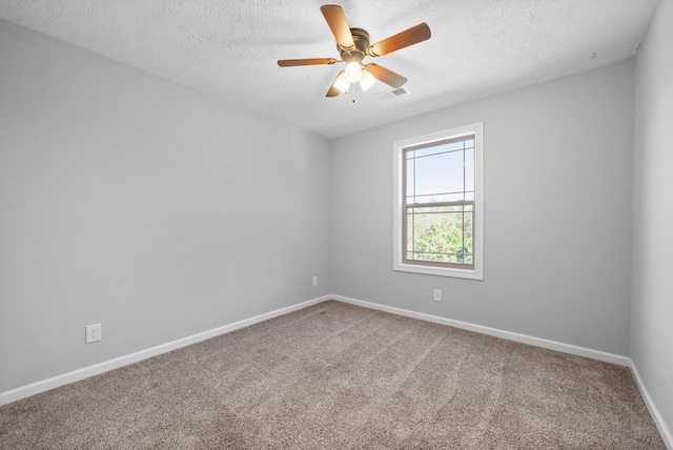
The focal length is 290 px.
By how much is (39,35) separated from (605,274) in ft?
15.6

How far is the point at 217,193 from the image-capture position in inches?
122

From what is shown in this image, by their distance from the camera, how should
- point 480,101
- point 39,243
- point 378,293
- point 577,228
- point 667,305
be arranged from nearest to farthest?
point 667,305, point 39,243, point 577,228, point 480,101, point 378,293

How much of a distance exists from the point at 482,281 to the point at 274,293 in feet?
7.98

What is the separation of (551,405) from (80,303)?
3411 millimetres

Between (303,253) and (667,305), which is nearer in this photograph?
(667,305)

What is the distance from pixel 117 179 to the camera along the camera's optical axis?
241 cm

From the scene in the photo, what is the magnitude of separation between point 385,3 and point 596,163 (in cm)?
221

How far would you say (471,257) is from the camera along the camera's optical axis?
3.31m

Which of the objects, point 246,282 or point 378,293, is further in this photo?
point 378,293

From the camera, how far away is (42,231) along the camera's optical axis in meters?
2.06

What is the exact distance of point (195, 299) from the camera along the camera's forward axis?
2.90 meters

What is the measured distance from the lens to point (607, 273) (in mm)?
2457

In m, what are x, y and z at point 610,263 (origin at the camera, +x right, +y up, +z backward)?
(2.31, -0.32, -2.44)

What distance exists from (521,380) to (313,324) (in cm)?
205

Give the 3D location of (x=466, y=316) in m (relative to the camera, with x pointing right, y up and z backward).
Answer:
(1.44, -1.02, -3.22)

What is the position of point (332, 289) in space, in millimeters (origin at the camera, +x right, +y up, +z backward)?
(-57, -1006, -4512)

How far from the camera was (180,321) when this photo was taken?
9.16ft

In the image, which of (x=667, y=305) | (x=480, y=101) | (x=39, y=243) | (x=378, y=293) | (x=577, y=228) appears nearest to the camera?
(x=667, y=305)

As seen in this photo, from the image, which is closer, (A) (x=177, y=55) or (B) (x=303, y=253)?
(A) (x=177, y=55)

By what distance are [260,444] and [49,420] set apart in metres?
1.33

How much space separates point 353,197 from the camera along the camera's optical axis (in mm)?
4227

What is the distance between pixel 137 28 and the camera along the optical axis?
2.06 m
